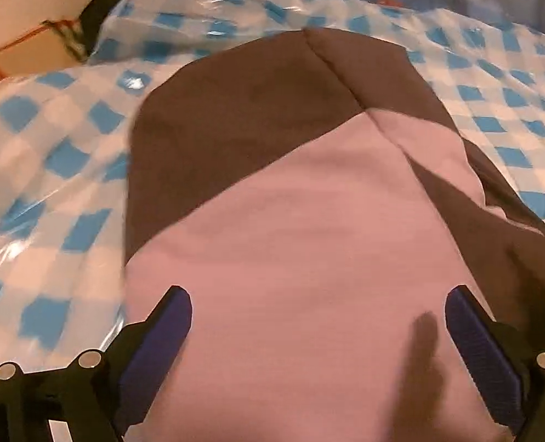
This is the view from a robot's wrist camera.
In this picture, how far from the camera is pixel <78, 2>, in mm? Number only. 592
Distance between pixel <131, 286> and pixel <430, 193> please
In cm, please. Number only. 16.8
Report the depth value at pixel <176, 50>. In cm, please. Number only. 58.8
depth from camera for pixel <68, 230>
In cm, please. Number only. 32.6
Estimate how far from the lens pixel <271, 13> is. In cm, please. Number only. 63.5
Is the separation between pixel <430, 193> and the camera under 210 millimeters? yes
